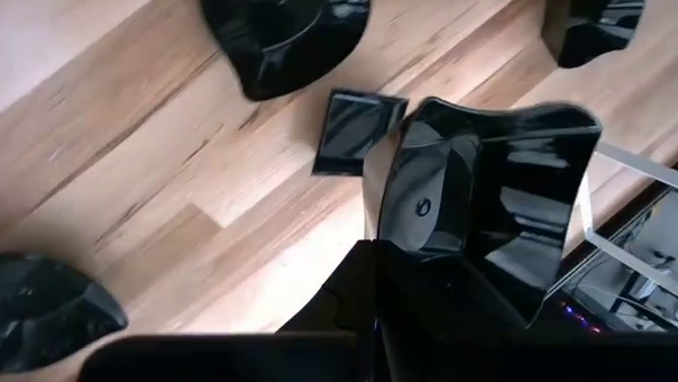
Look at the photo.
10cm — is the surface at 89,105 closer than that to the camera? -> No
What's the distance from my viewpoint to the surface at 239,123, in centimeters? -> Approximately 23.2cm
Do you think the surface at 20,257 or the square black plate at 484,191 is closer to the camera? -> The square black plate at 484,191
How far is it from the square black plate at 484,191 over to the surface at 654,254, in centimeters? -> Approximately 53.2cm
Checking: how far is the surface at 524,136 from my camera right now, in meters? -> Approximately 0.124m
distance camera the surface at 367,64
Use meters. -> Approximately 0.250m
